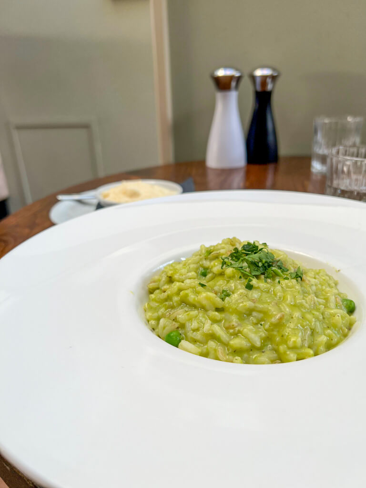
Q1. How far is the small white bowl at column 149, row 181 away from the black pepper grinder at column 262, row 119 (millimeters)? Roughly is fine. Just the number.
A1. 221

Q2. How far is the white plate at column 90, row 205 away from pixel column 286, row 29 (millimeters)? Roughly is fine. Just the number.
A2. 449

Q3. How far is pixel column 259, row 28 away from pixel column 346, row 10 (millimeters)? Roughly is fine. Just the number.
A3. 144

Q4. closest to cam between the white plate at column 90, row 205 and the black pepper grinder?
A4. white plate

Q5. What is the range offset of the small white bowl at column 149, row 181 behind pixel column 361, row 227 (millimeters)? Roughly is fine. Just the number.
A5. 211

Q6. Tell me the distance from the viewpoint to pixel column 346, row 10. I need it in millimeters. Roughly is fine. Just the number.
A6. 773

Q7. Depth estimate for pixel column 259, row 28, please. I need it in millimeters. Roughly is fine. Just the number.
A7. 850

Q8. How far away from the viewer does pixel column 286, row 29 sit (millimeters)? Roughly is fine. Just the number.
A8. 828

